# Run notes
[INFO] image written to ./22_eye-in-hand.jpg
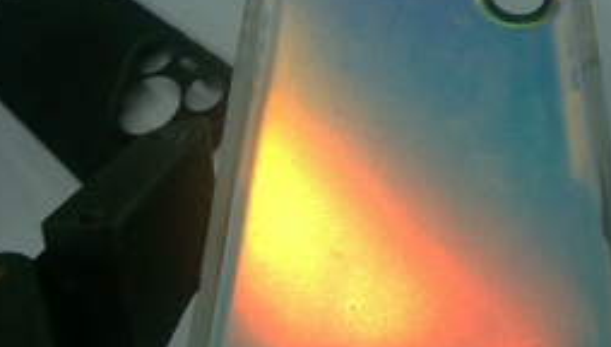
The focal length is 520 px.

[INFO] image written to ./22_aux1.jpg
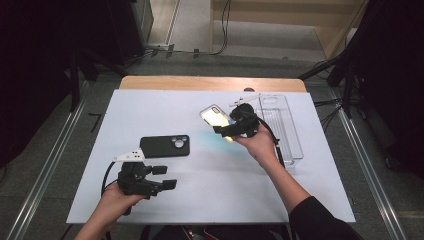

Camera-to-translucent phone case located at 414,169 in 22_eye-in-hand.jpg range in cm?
8.5cm
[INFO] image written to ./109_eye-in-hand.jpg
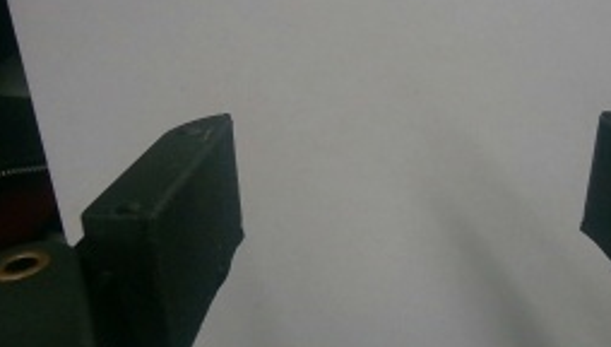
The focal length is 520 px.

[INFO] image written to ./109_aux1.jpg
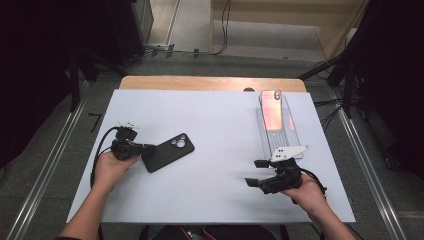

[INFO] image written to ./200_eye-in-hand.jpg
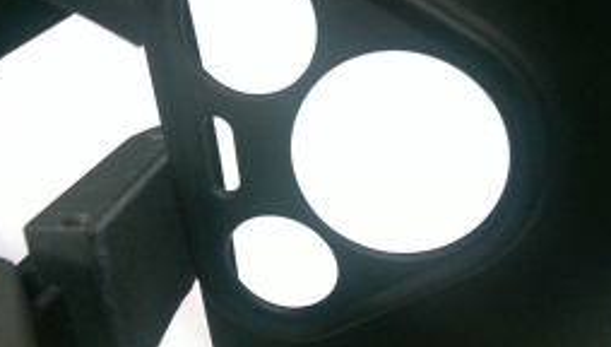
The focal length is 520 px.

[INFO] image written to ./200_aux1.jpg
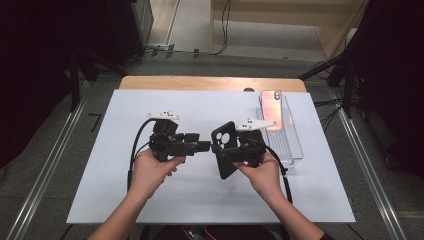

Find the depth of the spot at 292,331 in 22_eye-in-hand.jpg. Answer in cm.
7.9cm
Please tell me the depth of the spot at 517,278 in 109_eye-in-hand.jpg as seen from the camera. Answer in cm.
15.1cm
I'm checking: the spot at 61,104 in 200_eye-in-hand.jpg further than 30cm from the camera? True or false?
True
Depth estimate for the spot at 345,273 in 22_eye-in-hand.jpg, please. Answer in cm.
8.0cm
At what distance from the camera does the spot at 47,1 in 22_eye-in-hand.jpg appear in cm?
28.3cm
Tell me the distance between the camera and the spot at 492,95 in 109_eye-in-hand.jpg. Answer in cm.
18.5cm
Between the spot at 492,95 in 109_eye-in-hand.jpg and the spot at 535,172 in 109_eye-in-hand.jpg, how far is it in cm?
3.6cm
